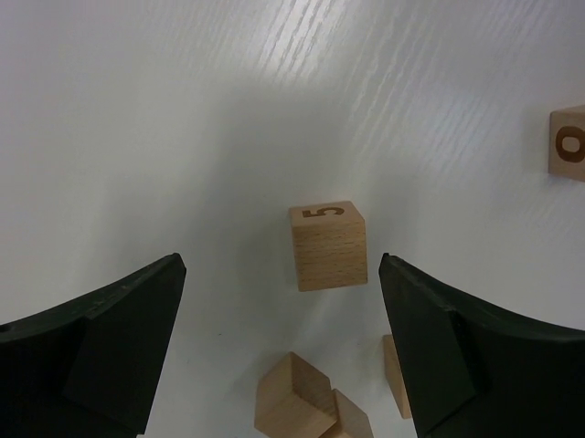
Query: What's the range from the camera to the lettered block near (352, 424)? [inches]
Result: 7.5 in
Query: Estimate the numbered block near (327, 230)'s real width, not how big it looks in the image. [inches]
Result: 1.2 in
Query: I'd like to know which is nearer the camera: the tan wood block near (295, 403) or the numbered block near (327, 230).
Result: the numbered block
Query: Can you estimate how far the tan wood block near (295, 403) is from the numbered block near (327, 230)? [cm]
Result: 8.8 cm
